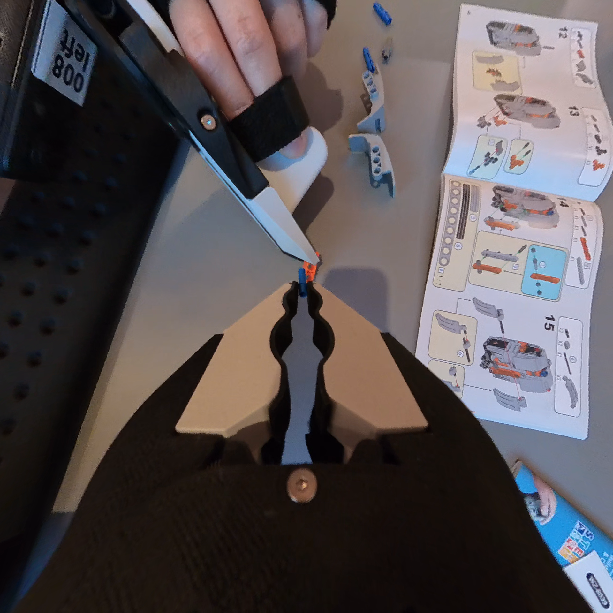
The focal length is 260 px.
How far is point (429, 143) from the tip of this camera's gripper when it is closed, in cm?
17.9

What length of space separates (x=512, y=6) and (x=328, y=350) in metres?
0.38

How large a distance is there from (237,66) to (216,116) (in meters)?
0.03

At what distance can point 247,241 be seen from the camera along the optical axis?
0.20 meters

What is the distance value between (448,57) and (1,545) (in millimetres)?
491

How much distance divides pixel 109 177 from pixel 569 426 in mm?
378

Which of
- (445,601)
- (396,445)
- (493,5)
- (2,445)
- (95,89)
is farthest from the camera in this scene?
(493,5)

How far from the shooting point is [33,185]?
0.615 ft

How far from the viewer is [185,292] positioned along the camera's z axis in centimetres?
19.8

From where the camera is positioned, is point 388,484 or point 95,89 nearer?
point 388,484

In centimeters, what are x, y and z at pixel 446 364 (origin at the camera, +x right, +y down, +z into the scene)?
(10.3, 4.3, 18.9)

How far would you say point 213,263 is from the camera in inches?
7.95

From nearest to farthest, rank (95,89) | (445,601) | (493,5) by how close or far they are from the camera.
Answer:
(445,601) → (95,89) → (493,5)

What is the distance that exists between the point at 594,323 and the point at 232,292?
27.6 cm

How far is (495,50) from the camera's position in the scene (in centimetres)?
23.3

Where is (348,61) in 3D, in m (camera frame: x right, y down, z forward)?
(0.038, -0.221, 0.233)

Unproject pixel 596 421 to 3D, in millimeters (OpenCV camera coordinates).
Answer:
(207, 83, 184)

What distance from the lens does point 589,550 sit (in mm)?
166

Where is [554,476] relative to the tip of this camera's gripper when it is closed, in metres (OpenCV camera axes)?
(0.174, 0.131, 0.025)

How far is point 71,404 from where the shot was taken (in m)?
0.17

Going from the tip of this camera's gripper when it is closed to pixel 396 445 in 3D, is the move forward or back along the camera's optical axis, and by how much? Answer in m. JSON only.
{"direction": "back", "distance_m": 0.092}

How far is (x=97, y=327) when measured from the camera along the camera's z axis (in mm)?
180

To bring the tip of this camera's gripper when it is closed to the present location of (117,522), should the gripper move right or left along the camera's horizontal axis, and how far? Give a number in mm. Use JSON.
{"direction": "left", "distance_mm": 34}

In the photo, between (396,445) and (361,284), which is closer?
(396,445)

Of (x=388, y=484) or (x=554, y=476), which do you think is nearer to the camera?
(x=388, y=484)

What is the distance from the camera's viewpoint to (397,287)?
0.656 feet

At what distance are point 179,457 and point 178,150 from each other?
242 millimetres
